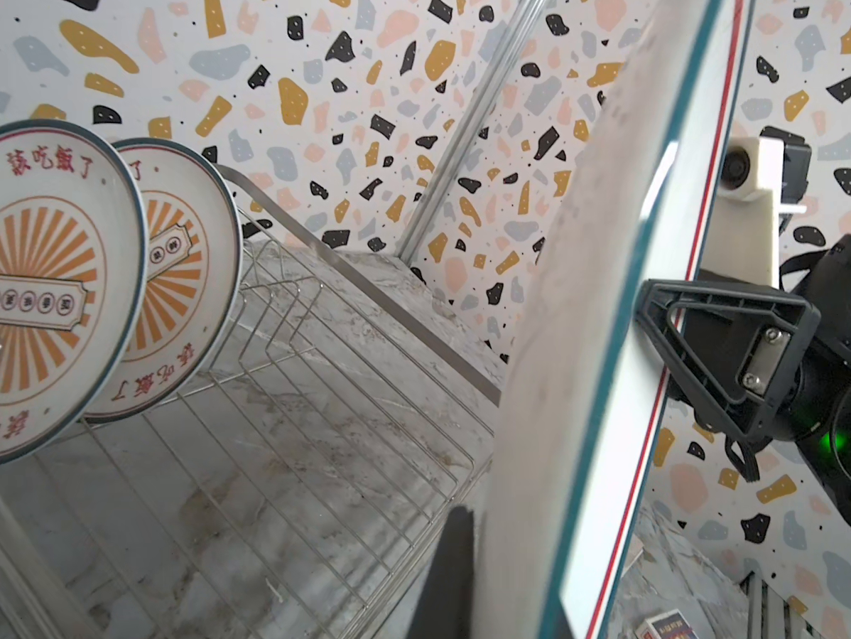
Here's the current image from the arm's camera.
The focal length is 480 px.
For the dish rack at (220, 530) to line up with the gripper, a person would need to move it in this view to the right.
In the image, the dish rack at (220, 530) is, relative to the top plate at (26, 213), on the right.
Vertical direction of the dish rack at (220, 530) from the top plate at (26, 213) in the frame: down
